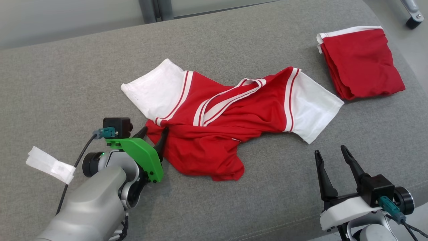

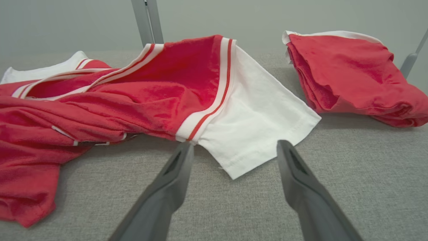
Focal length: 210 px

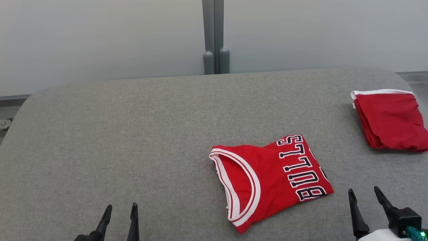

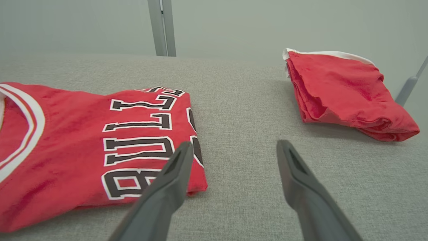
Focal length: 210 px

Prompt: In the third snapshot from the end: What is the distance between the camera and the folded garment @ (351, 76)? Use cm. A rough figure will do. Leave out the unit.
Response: 25

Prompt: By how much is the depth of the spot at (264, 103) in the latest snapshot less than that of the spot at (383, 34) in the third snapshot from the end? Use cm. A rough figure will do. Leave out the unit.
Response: 40

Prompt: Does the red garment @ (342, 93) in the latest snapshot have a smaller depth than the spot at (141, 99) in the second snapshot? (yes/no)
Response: No

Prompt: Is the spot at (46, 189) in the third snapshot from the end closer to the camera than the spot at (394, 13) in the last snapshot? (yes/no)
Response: Yes

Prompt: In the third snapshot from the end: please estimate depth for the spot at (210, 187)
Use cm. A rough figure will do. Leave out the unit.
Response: 18

